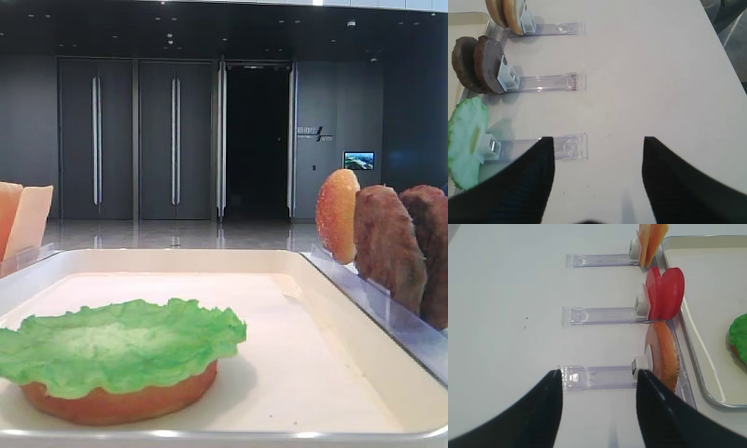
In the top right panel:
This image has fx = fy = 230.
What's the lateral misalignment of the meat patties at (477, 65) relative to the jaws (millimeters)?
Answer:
168 mm to the left to line up with the meat patties at (477, 65).
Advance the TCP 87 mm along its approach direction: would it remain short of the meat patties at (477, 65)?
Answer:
yes
